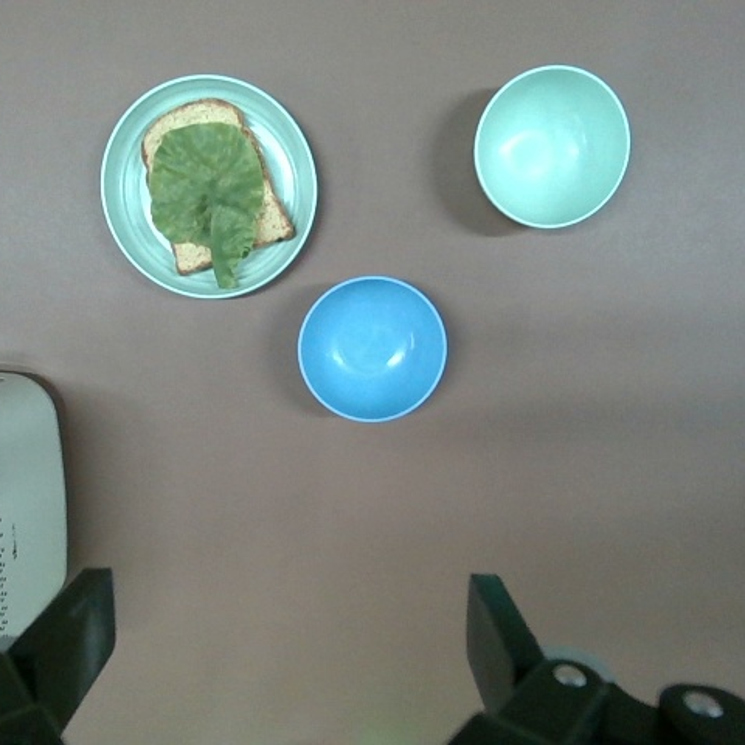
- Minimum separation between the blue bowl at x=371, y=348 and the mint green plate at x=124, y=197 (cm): 4.5 cm
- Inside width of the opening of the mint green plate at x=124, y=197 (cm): 18.8 cm
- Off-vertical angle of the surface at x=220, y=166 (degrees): 81°
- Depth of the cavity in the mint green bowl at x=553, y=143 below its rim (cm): 4.6 cm
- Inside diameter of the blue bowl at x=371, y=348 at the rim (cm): 12.5 cm
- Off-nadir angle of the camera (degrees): 11°
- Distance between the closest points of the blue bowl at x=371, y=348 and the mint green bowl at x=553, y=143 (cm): 10.4 cm
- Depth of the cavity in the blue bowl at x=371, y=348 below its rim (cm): 4.2 cm
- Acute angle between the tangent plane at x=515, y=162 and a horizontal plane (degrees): 7°
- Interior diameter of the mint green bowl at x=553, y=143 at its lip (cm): 12.6 cm
